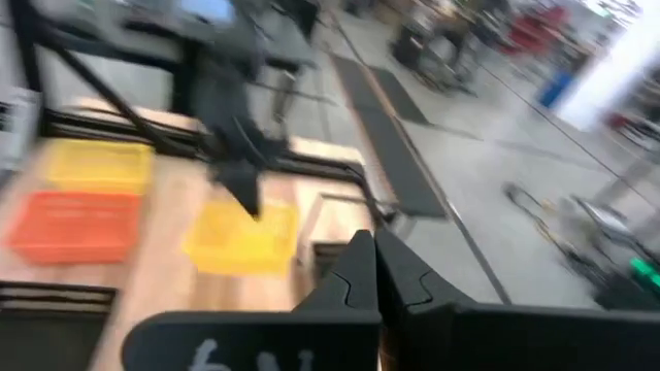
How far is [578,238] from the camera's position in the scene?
116.96 inches

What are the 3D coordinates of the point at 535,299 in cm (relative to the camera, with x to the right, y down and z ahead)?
(133.0, 73.6, 217.7)

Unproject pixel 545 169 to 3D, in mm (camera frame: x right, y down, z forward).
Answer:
(2554, -226, 4002)

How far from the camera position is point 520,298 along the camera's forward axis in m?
2.135

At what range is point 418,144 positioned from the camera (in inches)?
134.31

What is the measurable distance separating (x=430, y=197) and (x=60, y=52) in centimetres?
251.0

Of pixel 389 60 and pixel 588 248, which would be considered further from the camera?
pixel 389 60

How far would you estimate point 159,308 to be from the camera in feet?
1.686

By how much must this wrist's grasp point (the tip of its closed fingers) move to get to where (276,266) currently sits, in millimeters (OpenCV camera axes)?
(-105, 109, 432)

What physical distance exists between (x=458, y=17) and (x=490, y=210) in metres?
3.411

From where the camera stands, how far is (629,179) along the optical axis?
329.8 cm

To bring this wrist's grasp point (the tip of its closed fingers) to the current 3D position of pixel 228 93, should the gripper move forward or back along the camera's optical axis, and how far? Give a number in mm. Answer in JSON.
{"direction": "forward", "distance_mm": 308}

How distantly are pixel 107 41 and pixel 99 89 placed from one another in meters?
0.422

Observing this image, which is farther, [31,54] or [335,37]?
[335,37]

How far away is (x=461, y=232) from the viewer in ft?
8.174

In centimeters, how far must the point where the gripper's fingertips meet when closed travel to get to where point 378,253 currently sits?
2.3

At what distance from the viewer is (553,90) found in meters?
5.777

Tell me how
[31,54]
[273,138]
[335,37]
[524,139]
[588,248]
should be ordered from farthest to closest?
[335,37] > [524,139] > [588,248] > [31,54] > [273,138]

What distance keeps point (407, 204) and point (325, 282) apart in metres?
2.534

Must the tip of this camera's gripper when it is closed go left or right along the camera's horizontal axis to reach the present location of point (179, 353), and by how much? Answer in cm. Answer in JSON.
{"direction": "left", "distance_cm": 2.7}

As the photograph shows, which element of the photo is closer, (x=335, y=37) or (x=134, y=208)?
(x=134, y=208)

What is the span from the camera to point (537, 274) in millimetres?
2405

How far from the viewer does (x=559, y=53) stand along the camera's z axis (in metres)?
5.647

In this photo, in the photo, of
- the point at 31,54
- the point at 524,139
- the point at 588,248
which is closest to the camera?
the point at 31,54

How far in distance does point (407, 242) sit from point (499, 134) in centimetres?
305.7

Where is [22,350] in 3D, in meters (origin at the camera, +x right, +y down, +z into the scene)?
(-0.398, 0.207, 0.419)

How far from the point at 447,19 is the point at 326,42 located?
1839 mm
